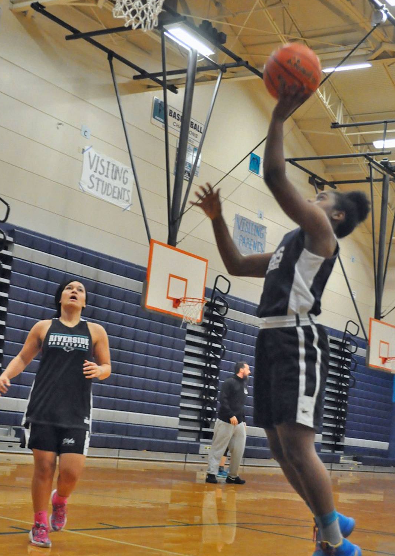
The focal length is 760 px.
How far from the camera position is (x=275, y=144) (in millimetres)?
2979

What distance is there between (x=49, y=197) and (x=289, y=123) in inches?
322

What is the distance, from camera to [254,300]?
16.3 metres

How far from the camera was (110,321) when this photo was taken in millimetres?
12125

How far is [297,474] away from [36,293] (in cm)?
816

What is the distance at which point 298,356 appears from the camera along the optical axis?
3106 millimetres

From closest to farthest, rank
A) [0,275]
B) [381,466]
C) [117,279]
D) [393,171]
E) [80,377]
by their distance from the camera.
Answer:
[80,377] → [0,275] → [117,279] → [393,171] → [381,466]

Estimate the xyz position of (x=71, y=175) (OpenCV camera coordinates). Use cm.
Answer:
(-195, -158, 1175)

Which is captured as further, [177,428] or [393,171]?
[393,171]

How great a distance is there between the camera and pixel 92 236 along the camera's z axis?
39.8 ft

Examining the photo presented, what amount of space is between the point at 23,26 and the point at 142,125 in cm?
285

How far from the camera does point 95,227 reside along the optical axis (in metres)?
12.2

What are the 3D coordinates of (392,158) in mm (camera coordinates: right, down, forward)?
(4786, -2948, 18755)

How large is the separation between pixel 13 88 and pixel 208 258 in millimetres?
5361

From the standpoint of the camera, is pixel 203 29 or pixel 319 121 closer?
pixel 203 29

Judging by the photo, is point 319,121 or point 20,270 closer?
point 20,270

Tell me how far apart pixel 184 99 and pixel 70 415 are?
809cm

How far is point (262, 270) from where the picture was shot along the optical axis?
3669 mm

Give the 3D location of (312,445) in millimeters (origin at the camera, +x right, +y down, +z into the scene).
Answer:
(457, 665, 3014)

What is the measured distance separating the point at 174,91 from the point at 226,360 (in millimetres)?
5222

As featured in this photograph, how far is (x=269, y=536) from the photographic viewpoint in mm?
5921

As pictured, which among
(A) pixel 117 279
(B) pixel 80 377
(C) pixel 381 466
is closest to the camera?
(B) pixel 80 377

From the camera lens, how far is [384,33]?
44.1 feet
